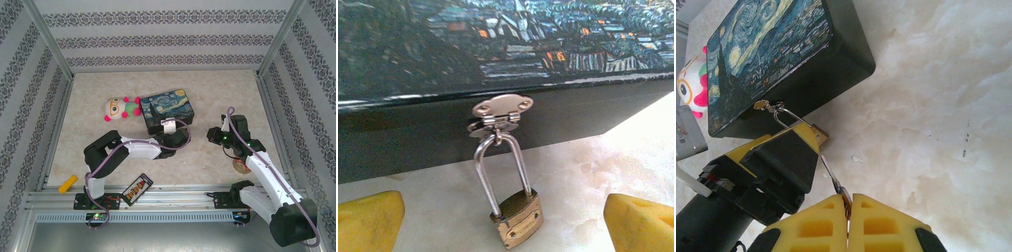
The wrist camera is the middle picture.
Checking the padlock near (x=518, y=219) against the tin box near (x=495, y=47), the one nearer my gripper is the padlock.
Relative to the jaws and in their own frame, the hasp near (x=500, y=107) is 0.001 m left, 0.045 m up and 0.003 m forward.
